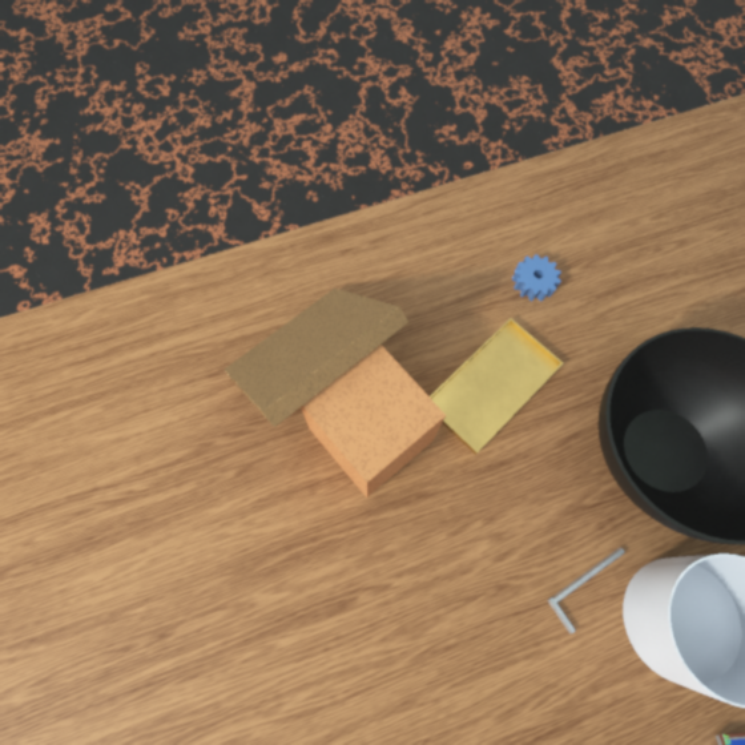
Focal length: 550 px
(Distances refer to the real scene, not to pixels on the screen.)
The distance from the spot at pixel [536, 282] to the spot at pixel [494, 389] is 12.2cm.
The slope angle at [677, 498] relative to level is 40 deg.
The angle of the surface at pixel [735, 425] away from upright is 43 deg.
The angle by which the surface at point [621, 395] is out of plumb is 39 deg.
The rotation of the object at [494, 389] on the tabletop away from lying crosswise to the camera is 45 deg.
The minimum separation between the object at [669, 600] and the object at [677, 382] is 0.8cm.
